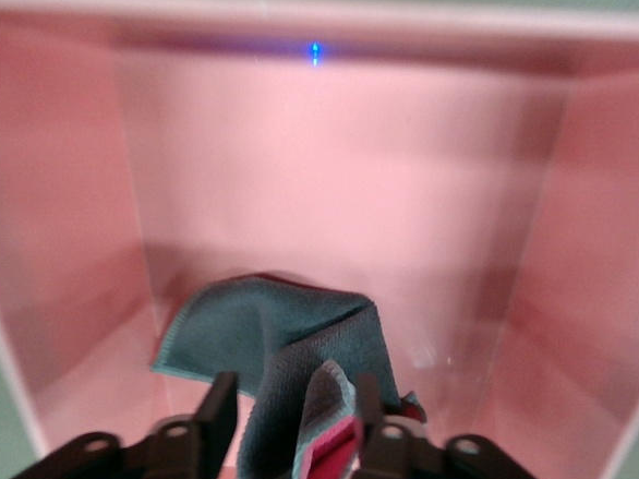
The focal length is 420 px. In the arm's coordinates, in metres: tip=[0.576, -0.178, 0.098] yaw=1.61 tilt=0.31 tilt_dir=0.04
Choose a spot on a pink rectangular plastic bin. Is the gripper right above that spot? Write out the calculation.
Pink rectangular plastic bin: at (450, 163)
Spot straight below the gripper: (305, 279)
Gap right in the picture: about 0.077 m
Gap up in the picture: about 0.069 m
Picture right, in the arm's axes = (cos(yaw), sin(yaw)) = (cos(1.61), sin(1.61)) = (-0.039, 0.999)
Picture up, in the arm's axes = (-sin(yaw), cos(yaw)) = (-0.999, -0.039)
Move = gap right * picture right + gap up * picture up = 0.077 * (-0.039, 0.999) + 0.069 * (-0.999, -0.039) = (-0.072, 0.074) m
Target = tip + move = (0.576, -0.178) + (-0.072, 0.074) = (0.504, -0.104) m
Length of the move = sqrt((-0.072)^2 + 0.074^2) = 0.103 m
Lined up (within 0.02 m)? 0.103 >= 0.02, so no
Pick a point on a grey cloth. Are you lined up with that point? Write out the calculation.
Grey cloth: at (266, 328)
Spot straight below the gripper: (305, 279)
Gap right in the picture: about -0.023 m
Gap up in the picture: about -0.022 m
Picture right, in the arm's axes = (cos(yaw), sin(yaw)) = (cos(1.61), sin(1.61)) = (-0.039, 0.999)
Picture up, in the arm's axes = (-sin(yaw), cos(yaw)) = (-0.999, -0.039)
Move = gap right * picture right + gap up * picture up = -0.023 * (-0.039, 0.999) + (-0.022) * (-0.999, -0.039) = (0.023, -0.022) m
Target = tip + move = (0.576, -0.178) + (0.023, -0.022) = (0.599, -0.200) m
Length of the move = sqrt(0.023^2 + (-0.022)^2) = 0.032 m
Lined up (within 0.02 m)? 0.032 >= 0.02, so no
